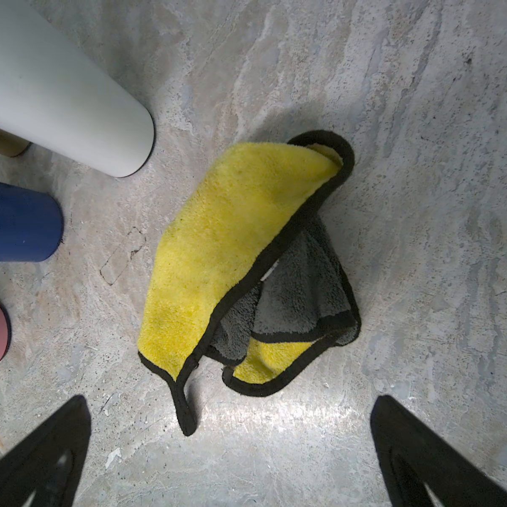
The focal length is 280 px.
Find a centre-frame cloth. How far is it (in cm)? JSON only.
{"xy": [209, 246], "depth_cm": 16.9}
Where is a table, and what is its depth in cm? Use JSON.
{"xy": [472, 175], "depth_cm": 17.7}
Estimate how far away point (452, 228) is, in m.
0.18
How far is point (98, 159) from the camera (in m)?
0.22
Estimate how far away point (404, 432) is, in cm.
7.4
